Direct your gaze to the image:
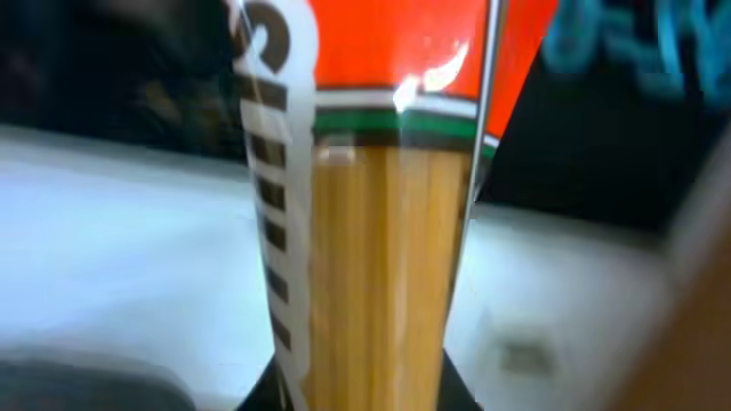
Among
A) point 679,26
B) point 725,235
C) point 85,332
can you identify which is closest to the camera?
point 679,26

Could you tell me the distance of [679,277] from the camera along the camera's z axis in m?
0.523

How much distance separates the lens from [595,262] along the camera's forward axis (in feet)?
1.699

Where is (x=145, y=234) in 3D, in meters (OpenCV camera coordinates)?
(-0.286, 0.040, 0.488)

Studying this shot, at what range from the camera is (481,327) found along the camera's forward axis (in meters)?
0.538

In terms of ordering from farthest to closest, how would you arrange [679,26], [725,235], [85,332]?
1. [85,332]
2. [725,235]
3. [679,26]

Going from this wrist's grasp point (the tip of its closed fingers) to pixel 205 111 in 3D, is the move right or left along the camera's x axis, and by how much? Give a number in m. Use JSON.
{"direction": "left", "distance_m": 0.201}

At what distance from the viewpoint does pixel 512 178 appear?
0.509m

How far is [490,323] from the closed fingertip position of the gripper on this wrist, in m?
0.499

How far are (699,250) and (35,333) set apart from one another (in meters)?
0.962

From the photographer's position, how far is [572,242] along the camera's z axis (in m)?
0.537

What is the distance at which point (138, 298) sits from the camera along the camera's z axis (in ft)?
1.721

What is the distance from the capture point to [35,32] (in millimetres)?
441

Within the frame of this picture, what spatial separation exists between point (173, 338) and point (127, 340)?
71 mm

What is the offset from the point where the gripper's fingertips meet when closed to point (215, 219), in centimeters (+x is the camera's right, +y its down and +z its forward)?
(-19.0, -1.5, 38.5)

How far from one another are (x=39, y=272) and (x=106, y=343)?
5.45 inches

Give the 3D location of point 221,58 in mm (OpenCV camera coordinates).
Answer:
(-172, -178, 449)

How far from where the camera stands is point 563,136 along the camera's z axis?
48.7 centimetres

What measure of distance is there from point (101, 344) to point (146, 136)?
32.8 centimetres

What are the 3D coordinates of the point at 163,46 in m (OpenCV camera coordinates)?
(-0.240, -0.192, 0.445)

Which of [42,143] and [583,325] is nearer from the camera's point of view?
[42,143]

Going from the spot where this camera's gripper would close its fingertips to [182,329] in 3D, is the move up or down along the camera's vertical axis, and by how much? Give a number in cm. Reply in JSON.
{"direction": "down", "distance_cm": 14.9}

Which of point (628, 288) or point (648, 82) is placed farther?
point (628, 288)

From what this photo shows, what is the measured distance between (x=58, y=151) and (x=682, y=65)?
0.798 m

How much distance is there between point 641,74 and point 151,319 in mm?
738

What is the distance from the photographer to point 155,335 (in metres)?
0.548
